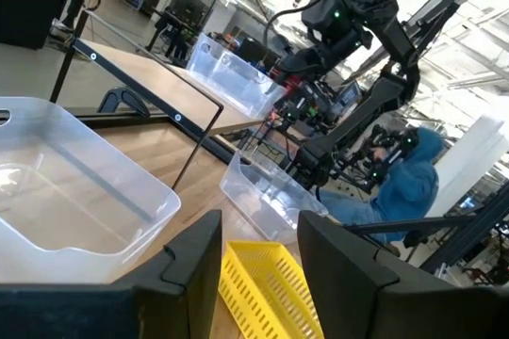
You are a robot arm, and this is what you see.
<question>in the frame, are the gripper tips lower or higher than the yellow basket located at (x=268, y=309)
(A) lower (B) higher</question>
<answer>B</answer>
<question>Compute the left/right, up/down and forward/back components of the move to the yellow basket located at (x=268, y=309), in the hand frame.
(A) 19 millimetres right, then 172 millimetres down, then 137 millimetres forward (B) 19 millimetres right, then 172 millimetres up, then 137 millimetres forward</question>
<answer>A</answer>
